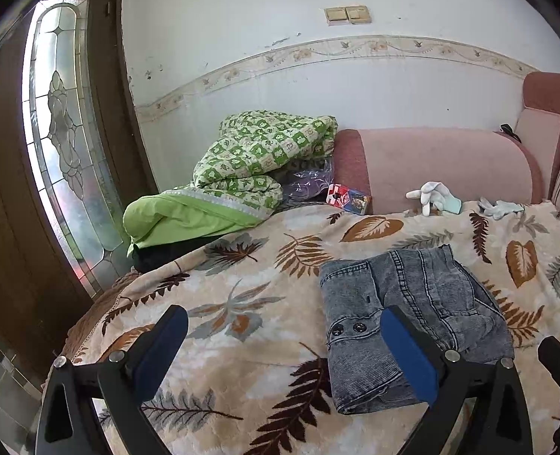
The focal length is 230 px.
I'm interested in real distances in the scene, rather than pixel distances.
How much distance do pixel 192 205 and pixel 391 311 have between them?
1.676ft

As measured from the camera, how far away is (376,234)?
19.30 inches

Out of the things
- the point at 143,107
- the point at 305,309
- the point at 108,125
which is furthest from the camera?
the point at 143,107

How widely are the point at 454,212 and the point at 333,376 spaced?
0.556 metres

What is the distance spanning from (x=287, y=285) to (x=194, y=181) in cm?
38.5

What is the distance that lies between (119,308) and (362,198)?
0.645 metres

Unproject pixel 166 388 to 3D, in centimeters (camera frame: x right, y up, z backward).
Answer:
(-15.2, -20.9, -22.1)

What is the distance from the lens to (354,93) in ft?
2.428

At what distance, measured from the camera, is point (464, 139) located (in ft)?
1.702

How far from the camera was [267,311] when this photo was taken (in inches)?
13.23

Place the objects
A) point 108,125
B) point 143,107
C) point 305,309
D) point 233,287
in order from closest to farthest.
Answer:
1. point 305,309
2. point 233,287
3. point 108,125
4. point 143,107

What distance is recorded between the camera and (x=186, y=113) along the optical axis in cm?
93.2

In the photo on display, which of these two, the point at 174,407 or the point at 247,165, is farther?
the point at 247,165

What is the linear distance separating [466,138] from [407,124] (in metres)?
0.263

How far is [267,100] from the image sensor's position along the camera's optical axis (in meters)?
0.834

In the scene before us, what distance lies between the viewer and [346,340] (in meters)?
0.207

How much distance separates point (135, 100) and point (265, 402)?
1.289m

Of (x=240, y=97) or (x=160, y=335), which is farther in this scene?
(x=240, y=97)

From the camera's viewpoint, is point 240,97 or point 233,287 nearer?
point 233,287

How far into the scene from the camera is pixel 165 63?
826 mm

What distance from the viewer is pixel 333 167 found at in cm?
66.7

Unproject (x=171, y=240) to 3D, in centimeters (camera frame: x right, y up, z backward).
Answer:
(-27.2, -3.0, -53.0)

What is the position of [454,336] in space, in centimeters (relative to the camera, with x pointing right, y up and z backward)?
(17.8, -10.8, -16.3)
